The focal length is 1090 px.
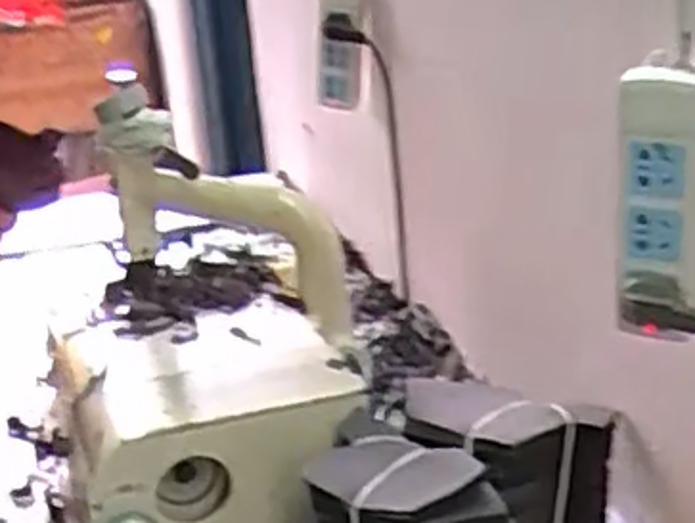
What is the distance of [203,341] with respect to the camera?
0.92m

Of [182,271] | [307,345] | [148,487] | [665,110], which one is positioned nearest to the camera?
[665,110]

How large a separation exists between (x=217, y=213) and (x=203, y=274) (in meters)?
0.08

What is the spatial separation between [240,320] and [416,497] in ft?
0.93

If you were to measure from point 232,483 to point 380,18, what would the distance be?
53.9 cm

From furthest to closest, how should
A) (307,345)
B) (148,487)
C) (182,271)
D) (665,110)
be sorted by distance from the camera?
(182,271)
(307,345)
(148,487)
(665,110)

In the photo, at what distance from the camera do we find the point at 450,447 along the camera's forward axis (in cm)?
79.7

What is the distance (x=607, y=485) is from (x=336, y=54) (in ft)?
1.84

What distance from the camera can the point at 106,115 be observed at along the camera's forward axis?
923 mm

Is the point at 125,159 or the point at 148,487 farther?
the point at 125,159

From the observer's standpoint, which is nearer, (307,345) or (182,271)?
(307,345)

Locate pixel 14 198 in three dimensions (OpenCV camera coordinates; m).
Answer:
(-0.287, -0.054, 0.923)

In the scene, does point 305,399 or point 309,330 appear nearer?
point 305,399

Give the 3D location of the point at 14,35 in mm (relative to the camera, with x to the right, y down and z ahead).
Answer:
(-832, -564, 2660)

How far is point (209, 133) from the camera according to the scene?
8.800 ft

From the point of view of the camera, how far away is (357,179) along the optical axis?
137.0 centimetres

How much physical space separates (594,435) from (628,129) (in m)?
0.28

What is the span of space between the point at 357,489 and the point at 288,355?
0.18m

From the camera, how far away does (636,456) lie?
83.1cm

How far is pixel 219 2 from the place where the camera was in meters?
2.38

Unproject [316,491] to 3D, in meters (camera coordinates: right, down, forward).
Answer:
(-0.021, 0.153, 0.733)

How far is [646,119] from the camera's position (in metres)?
0.65

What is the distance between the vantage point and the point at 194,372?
0.86 meters
